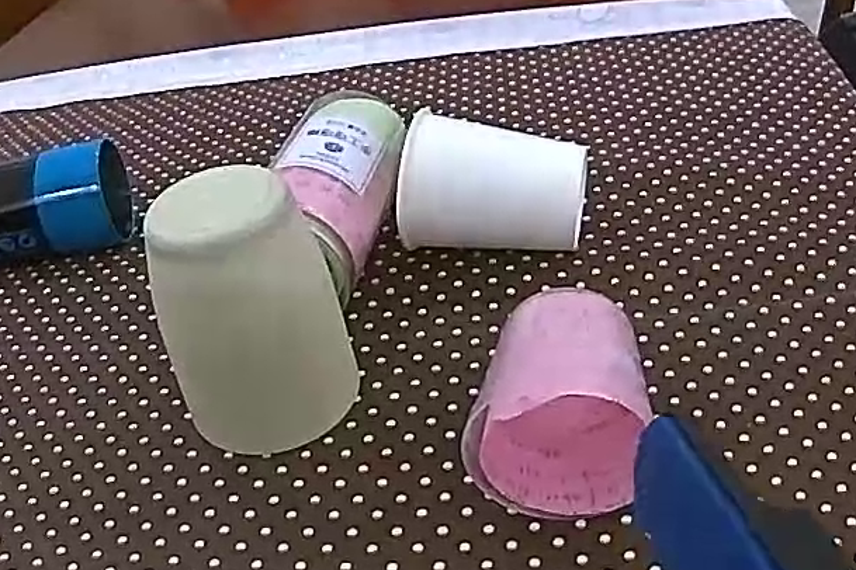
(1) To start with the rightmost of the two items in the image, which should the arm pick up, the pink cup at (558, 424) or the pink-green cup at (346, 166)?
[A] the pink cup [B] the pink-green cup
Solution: A
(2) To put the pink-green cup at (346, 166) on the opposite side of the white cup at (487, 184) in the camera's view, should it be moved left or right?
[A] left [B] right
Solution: B
